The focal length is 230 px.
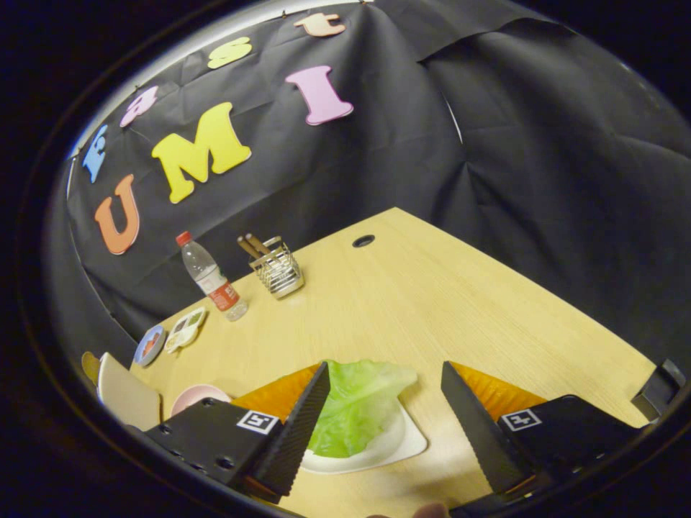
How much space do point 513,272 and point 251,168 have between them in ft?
2.639

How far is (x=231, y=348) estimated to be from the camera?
379mm

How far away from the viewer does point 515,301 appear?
0.714ft

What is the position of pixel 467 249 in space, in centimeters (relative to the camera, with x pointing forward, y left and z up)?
(36.1, -20.9, 2.0)

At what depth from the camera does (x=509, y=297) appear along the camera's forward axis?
22.8cm

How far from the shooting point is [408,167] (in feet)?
2.510

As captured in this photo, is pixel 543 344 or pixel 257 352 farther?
pixel 257 352

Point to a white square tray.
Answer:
(396, 445)

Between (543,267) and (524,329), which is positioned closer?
(524,329)

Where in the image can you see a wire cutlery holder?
(278, 270)

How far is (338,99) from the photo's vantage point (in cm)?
62.7

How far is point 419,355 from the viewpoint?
0.222m

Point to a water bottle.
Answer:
(213,277)

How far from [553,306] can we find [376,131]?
31.62 inches

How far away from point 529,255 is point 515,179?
1.032ft

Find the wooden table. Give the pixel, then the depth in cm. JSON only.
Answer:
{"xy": [429, 303], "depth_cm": 28.9}

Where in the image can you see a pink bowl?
[199, 396]

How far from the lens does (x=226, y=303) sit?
456 millimetres

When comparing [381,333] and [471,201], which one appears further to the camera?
[471,201]

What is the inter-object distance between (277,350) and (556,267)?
79.6 cm

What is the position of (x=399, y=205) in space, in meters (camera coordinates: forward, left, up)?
(0.832, -0.195, 0.232)

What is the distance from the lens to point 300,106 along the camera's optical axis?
2.044 ft

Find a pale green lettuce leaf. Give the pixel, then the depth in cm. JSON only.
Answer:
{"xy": [357, 406], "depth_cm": 16.2}
